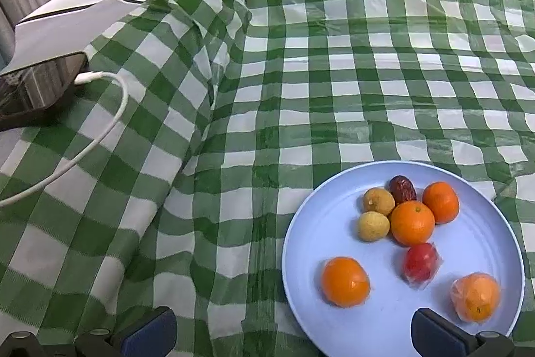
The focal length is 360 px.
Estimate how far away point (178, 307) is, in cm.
23.4
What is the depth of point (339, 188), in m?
0.321
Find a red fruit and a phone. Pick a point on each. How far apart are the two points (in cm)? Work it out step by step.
Red fruit: at (422, 259), depth ~ 26.3 cm
Phone: at (33, 94), depth ~ 21.2 cm
Difference across the image ~ 32.6 cm
Depth difference = 26.3 - 21.2 = 5.1 cm
Total distance = sqrt(difference across the image**2 + depth difference**2) = sqrt(32.6**2 + 5.1**2) = 33.0 cm
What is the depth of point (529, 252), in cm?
28.5
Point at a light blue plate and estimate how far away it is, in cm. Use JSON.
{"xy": [368, 338], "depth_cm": 25.9}
